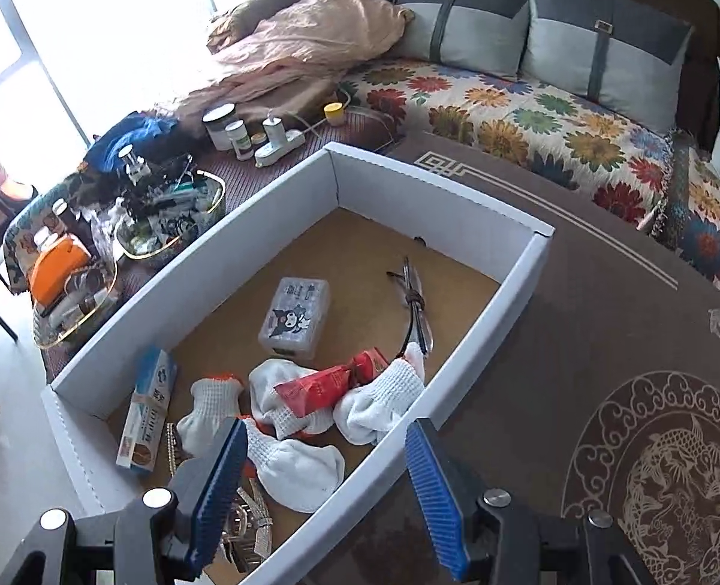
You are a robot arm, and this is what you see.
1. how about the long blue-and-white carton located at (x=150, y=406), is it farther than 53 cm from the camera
nope
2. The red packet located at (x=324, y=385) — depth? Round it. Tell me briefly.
The camera is 32 cm from the red packet located at (x=324, y=385).
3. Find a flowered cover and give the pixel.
(x=527, y=118)
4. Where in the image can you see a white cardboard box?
(x=222, y=238)
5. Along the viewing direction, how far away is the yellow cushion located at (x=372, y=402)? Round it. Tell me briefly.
There isn't a yellow cushion in this view.
